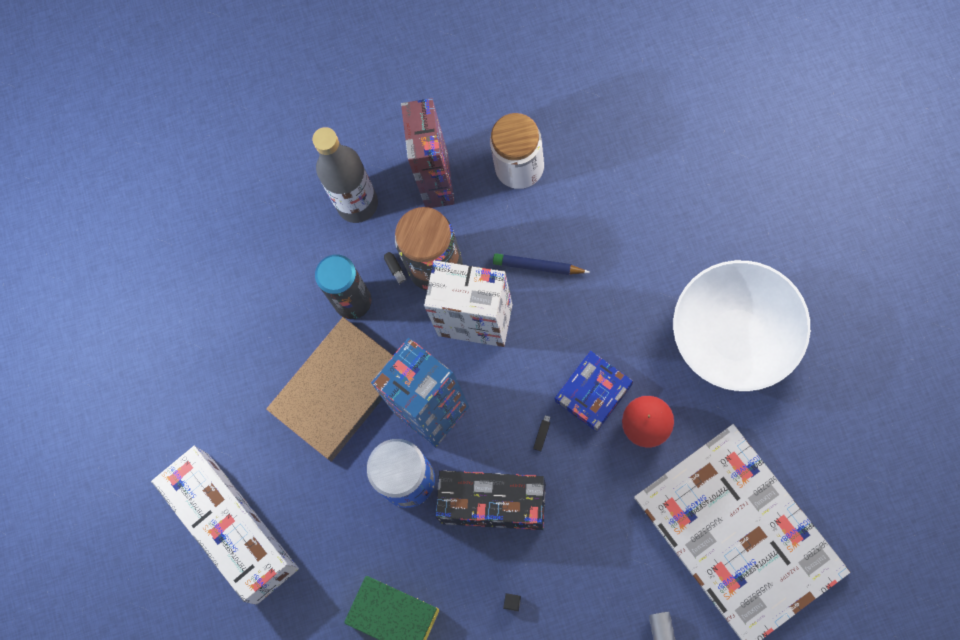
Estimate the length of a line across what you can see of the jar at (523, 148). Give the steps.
True size ≈ 6.7 cm
Endpoints: (492, 155), (541, 145)
Size in the image = √((541 - 492)² + (155 - 145)²) = 50 px
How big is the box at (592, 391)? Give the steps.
True size ≈ 8.1 cm
Endpoints: (575, 415), (612, 366)
Size in the image = √((612 - 575)² + (415 - 366)²) = 61 px
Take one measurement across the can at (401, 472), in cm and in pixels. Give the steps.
True size ≈ 7.0 cm
Endpoints: (381, 493), (421, 453)
Size in the image = √((421 - 381)² + (493 - 453)²) = 57 px
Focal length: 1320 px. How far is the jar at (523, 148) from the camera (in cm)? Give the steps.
Distance from the camera = focal length × true size / size in the image = 1320 × 6.7 / 50 = 176.9 cm
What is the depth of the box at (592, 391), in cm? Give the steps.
Distance from the camera = focal length × true size / size in the image = 1320 × 8.1 / 61 = 175.3 cm
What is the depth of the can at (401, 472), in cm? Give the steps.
Distance from the camera = focal length × true size / size in the image = 1320 × 7.0 / 57 = 162.1 cm
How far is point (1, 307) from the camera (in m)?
1.87
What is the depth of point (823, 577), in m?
1.66
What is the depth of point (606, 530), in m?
1.72
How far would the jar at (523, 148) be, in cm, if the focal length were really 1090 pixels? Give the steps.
Distance from the camera = focal length × true size / size in the image = 1090 × 6.7 / 50 = 146.1 cm
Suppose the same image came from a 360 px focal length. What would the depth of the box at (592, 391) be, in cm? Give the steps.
Distance from the camera = focal length × true size / size in the image = 360 × 8.1 / 61 = 47.8 cm
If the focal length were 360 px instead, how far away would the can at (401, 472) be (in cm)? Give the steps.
Distance from the camera = focal length × true size / size in the image = 360 × 7.0 / 57 = 44.2 cm
